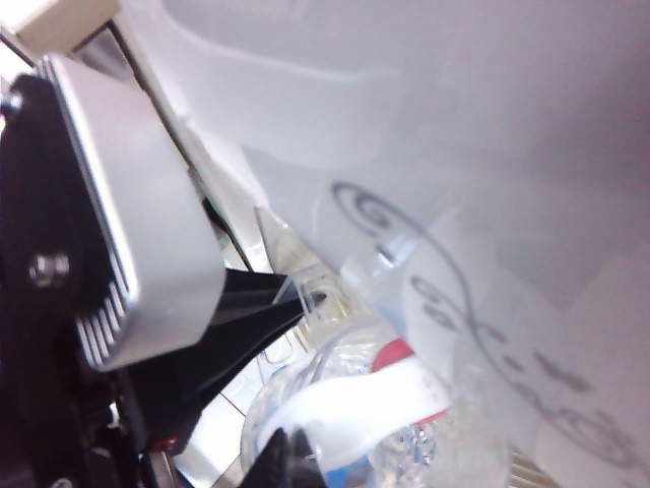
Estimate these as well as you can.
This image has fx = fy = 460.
The spot at pixel (96, 423) or the spot at pixel (131, 341), which one's closer? Use a full sentence.
Out of the spot at pixel (131, 341) and the spot at pixel (96, 423), closest to the camera is the spot at pixel (131, 341).

Q: distance between the spot at pixel (108, 326) and the spot at pixel (63, 186)? Use a full sentence.
The spot at pixel (108, 326) and the spot at pixel (63, 186) sit about 0.026 meters from each other.

Estimate the camera's range to the spot at pixel (108, 326). Use a full sentence.
The range from the camera to the spot at pixel (108, 326) is 0.083 meters.

